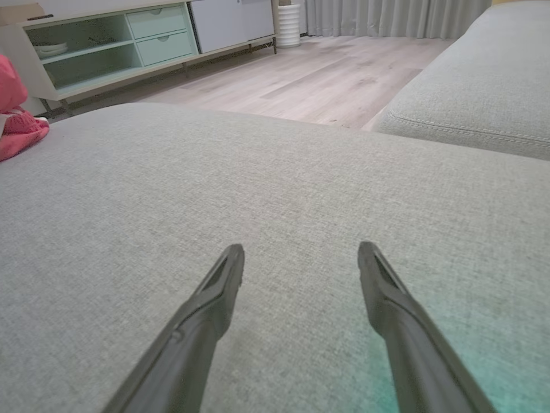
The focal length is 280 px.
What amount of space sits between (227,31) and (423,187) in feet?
8.503

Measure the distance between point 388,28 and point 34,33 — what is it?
10.186 ft

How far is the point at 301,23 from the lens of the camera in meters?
3.599

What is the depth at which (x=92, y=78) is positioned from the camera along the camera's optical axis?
1.836m

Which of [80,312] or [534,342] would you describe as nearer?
[534,342]

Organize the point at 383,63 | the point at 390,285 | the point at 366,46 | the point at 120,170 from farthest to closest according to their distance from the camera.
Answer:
1. the point at 366,46
2. the point at 383,63
3. the point at 120,170
4. the point at 390,285

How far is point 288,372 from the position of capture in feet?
0.303

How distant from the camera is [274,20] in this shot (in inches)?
107.89

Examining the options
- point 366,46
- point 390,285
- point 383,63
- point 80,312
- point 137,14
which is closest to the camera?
point 390,285

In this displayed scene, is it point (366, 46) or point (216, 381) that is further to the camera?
point (366, 46)

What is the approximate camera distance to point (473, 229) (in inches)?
5.30

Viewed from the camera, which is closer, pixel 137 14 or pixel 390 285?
pixel 390 285

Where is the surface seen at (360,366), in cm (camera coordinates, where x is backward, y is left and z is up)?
(-9.0, -2.9, -5.4)

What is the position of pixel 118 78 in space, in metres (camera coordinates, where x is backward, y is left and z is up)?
(-1.838, 0.947, 0.776)

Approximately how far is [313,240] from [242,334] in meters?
0.058

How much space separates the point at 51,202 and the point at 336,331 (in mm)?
227

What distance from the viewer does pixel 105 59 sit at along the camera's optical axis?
1982 mm

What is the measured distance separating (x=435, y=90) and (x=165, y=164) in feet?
1.358

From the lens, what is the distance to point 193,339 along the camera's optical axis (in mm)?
69

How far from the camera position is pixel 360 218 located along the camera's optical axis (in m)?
0.152

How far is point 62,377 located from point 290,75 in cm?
225.9

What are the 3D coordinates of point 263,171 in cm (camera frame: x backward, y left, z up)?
(-21.1, 0.8, 2.5)

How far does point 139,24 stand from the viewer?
6.020 feet
